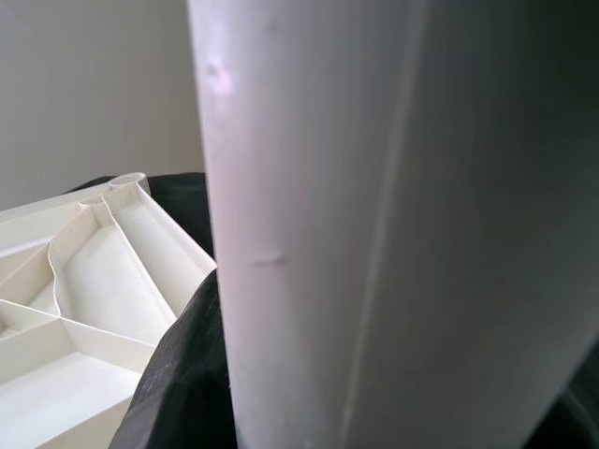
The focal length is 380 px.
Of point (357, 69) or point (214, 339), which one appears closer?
point (357, 69)

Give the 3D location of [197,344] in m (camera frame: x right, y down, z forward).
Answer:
(-0.018, 0.022, 0.066)

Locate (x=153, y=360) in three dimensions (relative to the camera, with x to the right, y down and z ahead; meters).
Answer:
(-0.027, 0.025, 0.069)

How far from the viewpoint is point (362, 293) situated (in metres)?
0.051

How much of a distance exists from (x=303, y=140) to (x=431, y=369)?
3.8cm

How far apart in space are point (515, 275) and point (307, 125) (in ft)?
0.113

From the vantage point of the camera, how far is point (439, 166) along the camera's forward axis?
45 mm

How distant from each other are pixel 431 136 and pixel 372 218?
12 millimetres

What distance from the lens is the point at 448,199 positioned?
0.046m

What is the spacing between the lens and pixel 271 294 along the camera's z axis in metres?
0.056

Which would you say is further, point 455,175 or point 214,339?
point 214,339

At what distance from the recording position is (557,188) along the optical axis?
0.047 m

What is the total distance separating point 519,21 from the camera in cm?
3.9

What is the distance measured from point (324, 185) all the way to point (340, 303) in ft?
0.055

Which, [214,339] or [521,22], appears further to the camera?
[214,339]

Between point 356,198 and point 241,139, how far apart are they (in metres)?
0.017

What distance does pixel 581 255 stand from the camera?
52 millimetres

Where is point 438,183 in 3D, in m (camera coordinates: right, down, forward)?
(0.016, -0.005, 0.045)

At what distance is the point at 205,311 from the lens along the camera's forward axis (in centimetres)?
7.1

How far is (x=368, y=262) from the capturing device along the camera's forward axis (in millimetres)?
49

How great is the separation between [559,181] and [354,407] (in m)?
0.043
